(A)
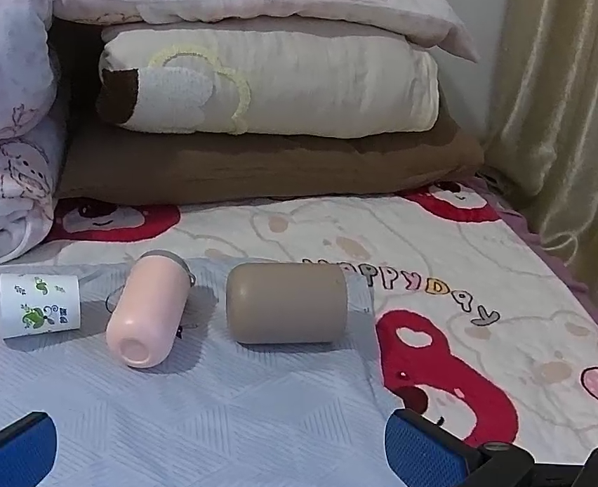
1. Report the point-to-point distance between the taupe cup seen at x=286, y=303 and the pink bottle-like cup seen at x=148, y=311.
Around 123 millimeters.
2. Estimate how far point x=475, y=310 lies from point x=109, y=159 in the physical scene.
Roughly 515 millimeters in a straight line.
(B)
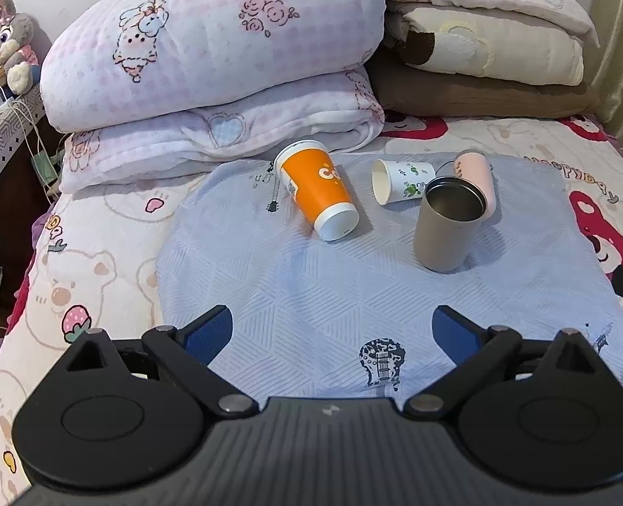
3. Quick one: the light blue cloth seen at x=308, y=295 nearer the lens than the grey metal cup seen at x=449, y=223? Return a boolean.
false
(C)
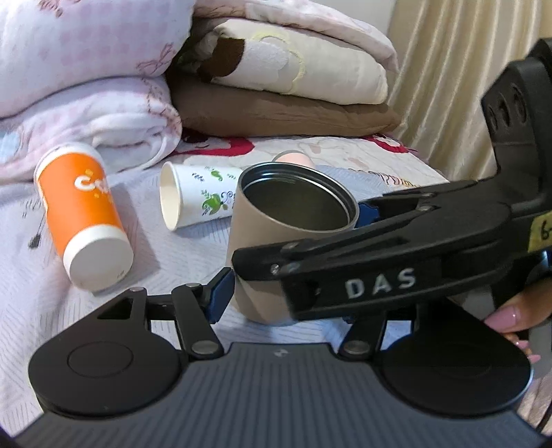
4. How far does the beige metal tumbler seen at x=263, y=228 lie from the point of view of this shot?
Its depth is about 128 millimeters.
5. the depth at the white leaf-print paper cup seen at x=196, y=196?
Somewhere near 223 millimeters.
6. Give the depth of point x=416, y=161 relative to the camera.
It's roughly 685 millimeters from the lens.
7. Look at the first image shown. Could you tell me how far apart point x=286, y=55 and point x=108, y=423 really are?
Straight line: 507 millimeters.
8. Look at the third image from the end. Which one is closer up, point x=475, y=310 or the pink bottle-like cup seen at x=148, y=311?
The pink bottle-like cup seen at x=148, y=311 is closer to the camera.
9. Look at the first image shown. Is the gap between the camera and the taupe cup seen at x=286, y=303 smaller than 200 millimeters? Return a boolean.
false
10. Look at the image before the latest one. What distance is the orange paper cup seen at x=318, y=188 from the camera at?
About 420 millimeters.
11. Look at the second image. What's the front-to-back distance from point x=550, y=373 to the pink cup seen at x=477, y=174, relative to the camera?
363 millimeters, approximately.
